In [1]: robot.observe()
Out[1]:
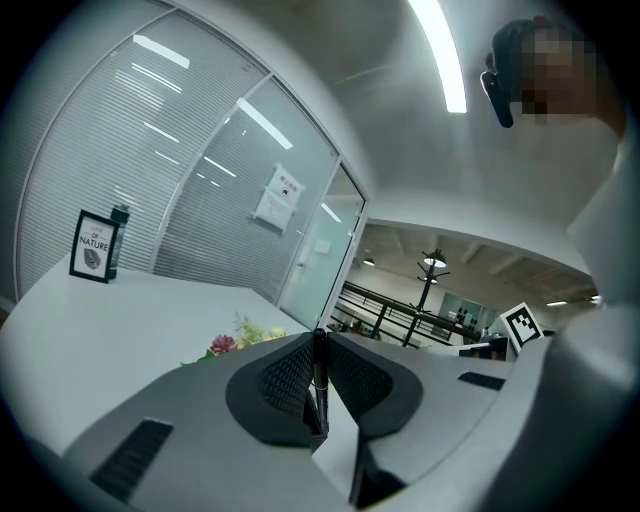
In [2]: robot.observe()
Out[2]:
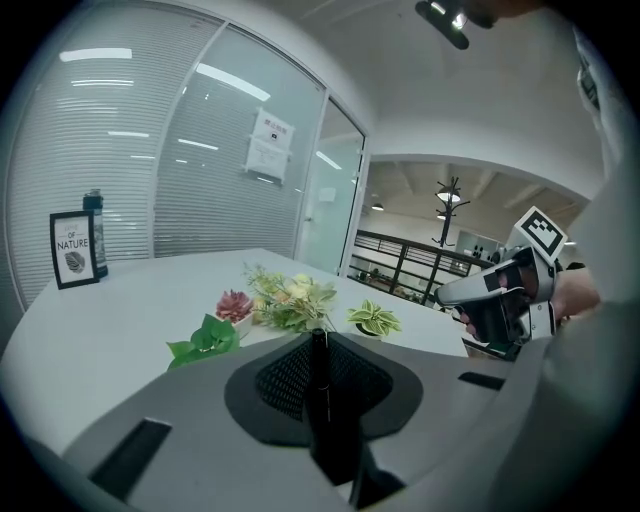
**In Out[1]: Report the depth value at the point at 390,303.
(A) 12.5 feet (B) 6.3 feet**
(B) 6.3 feet

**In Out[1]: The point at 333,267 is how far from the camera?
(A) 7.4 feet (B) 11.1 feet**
(A) 7.4 feet

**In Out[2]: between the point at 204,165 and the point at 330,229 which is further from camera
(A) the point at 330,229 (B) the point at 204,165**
(A) the point at 330,229

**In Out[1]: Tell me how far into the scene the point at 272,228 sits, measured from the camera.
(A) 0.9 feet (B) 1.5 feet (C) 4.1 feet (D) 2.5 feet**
(C) 4.1 feet

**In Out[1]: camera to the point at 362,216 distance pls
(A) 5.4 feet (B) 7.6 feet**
(B) 7.6 feet

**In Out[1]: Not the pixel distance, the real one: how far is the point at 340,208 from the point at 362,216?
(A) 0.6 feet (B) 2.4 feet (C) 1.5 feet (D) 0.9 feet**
(C) 1.5 feet

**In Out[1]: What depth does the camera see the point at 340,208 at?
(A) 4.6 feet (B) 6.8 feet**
(B) 6.8 feet

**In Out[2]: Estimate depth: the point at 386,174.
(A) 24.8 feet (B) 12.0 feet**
(B) 12.0 feet

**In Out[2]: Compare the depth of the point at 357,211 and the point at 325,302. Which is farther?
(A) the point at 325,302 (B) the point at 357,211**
(B) the point at 357,211

